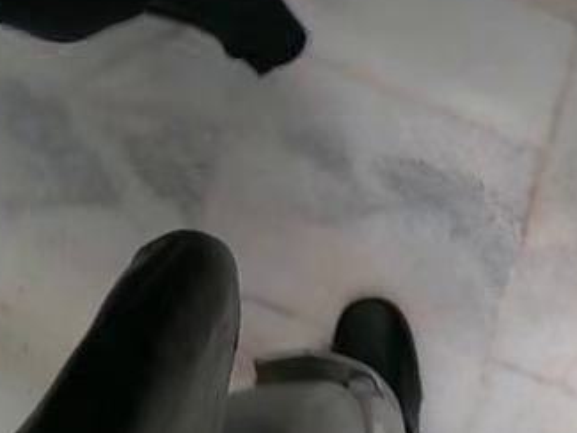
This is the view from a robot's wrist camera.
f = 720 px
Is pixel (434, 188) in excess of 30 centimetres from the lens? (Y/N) Y
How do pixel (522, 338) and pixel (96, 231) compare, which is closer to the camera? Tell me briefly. It's pixel (522, 338).
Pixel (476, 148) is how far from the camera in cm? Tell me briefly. That's 60.6 centimetres.
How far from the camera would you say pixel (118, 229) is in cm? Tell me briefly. Approximately 67.6 centimetres.
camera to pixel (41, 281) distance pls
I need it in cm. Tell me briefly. About 69.1 centimetres from the camera.
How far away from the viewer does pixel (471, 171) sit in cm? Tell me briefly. 60.6 centimetres or so.
